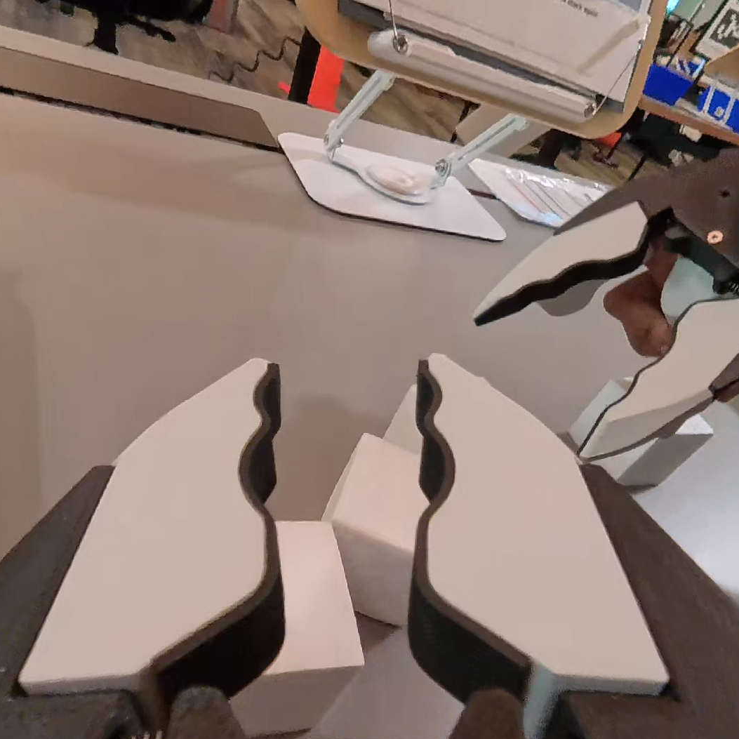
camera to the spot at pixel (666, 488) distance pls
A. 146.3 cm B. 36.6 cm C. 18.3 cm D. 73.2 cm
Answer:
B
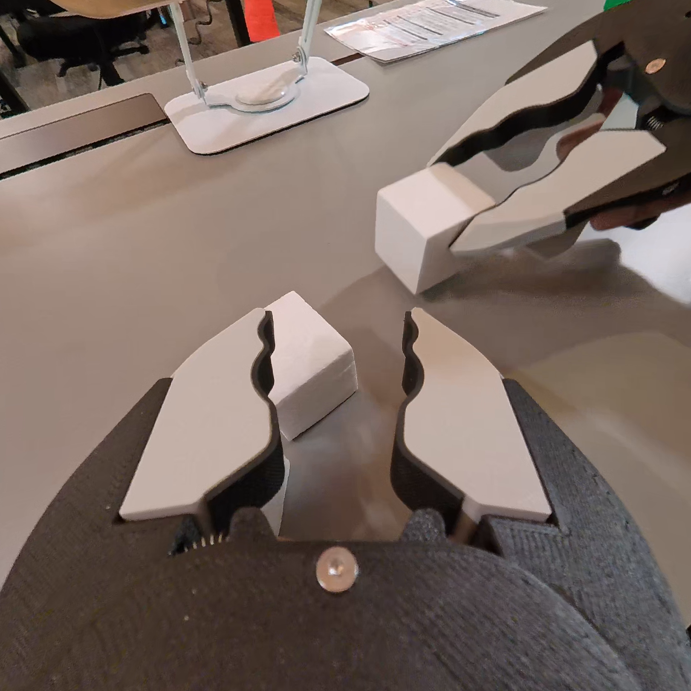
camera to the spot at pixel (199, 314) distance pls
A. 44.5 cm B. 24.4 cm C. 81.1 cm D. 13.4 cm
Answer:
B
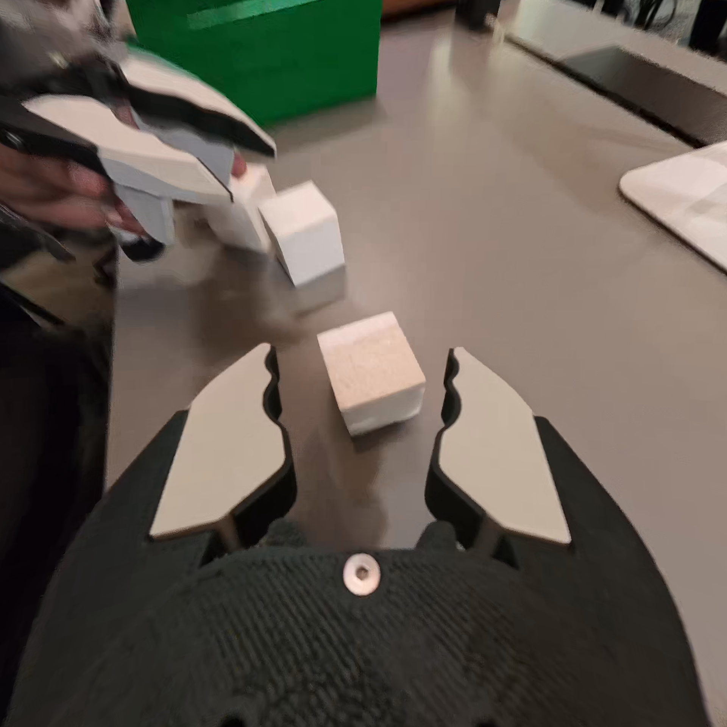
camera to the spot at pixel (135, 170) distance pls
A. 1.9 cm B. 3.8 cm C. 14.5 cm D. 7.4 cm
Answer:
C
